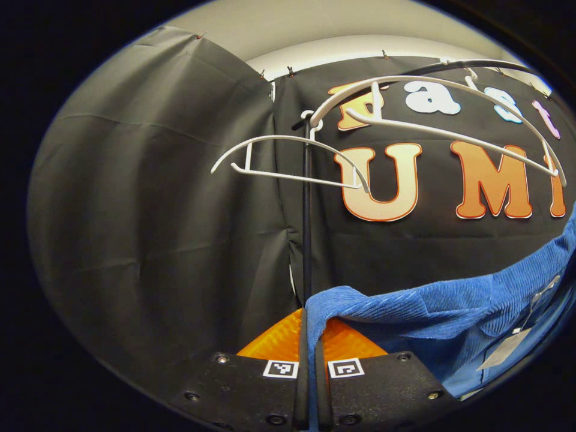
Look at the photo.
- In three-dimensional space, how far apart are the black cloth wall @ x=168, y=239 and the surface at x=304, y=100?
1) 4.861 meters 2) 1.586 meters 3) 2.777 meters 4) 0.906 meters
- 4)
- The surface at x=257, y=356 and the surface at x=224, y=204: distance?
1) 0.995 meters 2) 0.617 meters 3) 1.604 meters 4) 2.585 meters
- 2)
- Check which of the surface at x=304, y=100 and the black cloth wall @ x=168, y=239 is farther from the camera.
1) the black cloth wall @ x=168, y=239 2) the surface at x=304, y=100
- 2)
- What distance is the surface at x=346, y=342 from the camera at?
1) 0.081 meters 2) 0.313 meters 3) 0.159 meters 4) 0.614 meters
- 1)
